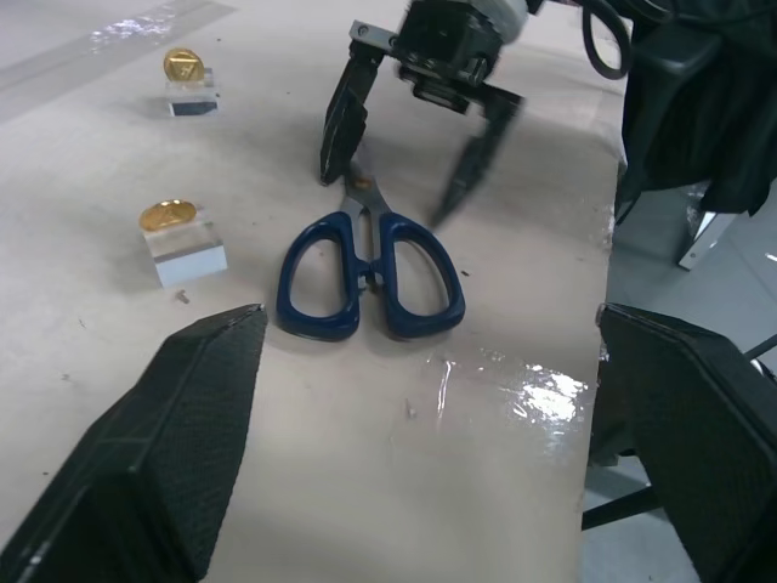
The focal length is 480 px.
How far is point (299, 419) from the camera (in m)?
0.176
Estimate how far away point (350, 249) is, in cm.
22.8
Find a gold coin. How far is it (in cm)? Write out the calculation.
Pixel: (168, 213)
Edge pixels: (139, 221), (195, 206)
Apparent size = sqrt((195 - 139)^2 + (221 - 206)^2) = 58 px
Real size: about 2.5 cm
Depth = focal length * real size / apparent size = 480 * 2.5 / 58 = 20.7 cm
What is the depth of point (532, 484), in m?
0.172
